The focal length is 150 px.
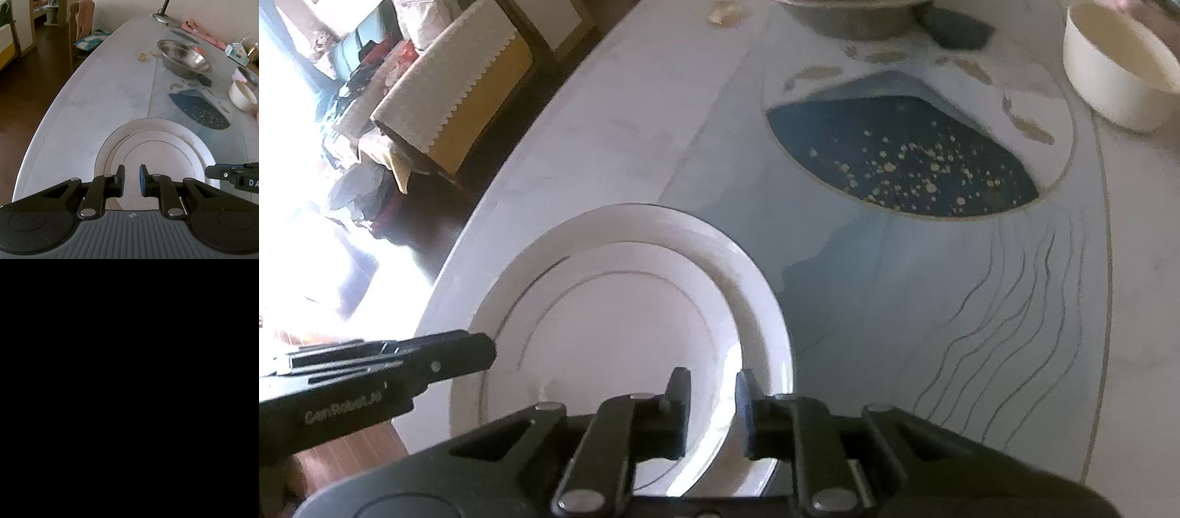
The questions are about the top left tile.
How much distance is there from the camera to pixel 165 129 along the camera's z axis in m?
0.25

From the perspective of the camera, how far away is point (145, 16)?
0.78 meters

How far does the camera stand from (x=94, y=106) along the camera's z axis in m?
0.29

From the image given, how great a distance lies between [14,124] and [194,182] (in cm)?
133.2

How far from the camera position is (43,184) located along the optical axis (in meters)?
0.19

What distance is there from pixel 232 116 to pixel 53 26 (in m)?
3.18

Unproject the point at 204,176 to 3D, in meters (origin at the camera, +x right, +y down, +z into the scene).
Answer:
(0.124, 0.079, 0.218)

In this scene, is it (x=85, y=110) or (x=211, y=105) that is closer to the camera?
(x=85, y=110)

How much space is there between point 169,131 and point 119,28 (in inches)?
21.70

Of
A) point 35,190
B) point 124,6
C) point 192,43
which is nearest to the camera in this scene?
point 35,190

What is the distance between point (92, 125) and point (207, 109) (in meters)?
0.29

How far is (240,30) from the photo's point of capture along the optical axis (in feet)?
2.50

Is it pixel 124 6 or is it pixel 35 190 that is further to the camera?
pixel 124 6

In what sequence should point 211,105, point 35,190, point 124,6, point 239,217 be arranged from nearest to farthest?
point 239,217, point 35,190, point 211,105, point 124,6

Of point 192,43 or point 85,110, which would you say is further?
point 192,43

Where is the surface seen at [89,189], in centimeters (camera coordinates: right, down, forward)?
(-2.3, 3.5, 7.9)

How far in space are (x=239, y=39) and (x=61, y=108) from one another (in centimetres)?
137.9

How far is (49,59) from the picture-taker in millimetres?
1485

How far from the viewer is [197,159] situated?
23.7 cm

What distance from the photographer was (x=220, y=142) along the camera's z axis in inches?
12.14

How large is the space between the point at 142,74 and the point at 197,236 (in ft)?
1.25

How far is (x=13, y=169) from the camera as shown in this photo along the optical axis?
78.7 cm

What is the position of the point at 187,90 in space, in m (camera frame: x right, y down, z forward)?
(0.161, -0.108, 0.383)
